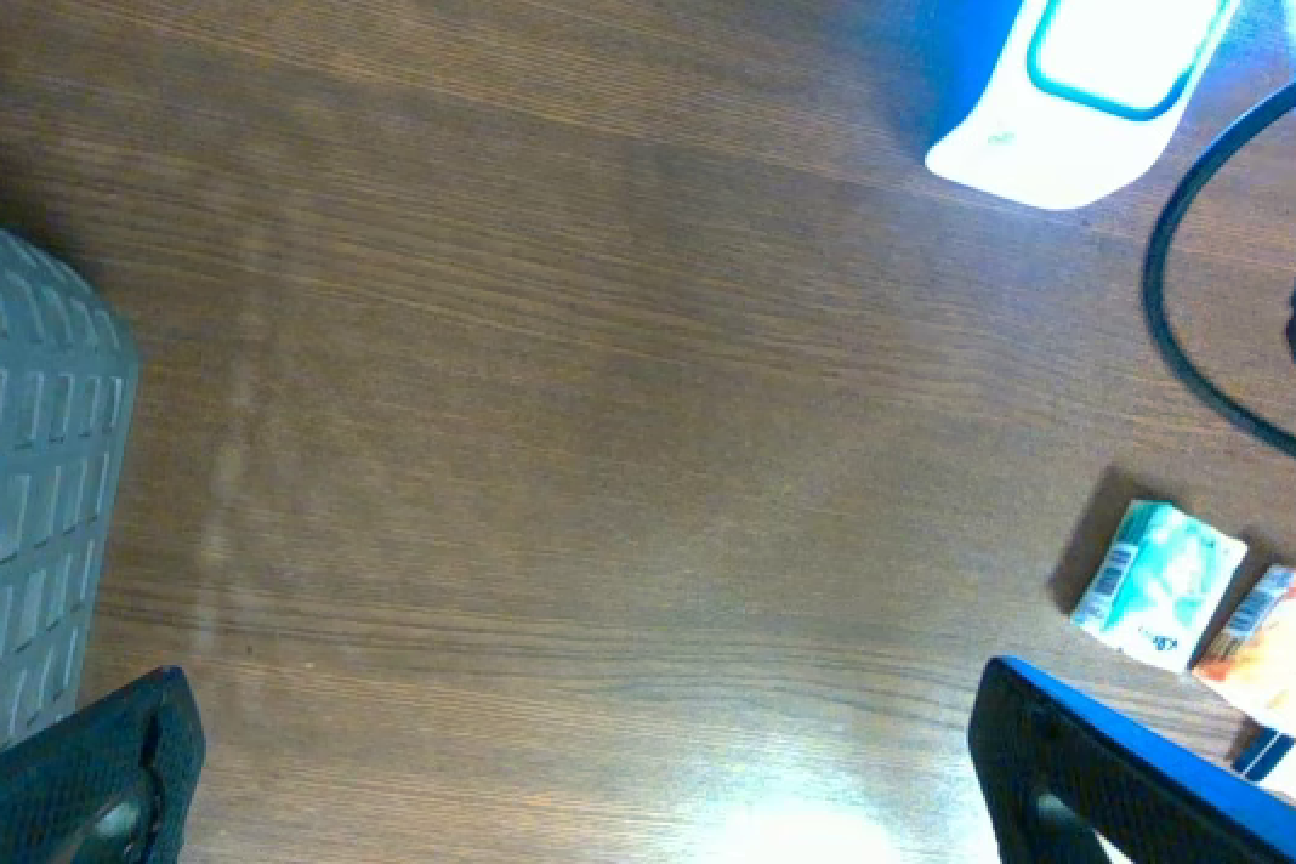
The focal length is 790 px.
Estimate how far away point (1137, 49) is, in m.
0.334
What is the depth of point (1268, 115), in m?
0.417
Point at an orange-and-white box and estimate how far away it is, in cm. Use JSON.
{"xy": [1282, 644], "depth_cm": 41.6}
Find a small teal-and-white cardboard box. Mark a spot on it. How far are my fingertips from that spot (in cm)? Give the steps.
Where the fingertips would meet: pixel (587, 708), depth: about 9.5 cm
Small teal-and-white cardboard box: pixel (1158, 576), depth: about 39.8 cm
Ahead = object depth - fingertip depth = 39.8 - 9.5 = 30.3 cm
Right of the fingertips: about 28.8 cm
Down from the fingertips: about 4.1 cm
Straight-line distance = sqrt(ahead^2 + right^2 + down^2) = sqrt(30.3^2 + 28.8^2 + 4.1^2) = 42.0 cm
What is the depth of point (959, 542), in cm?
41.1
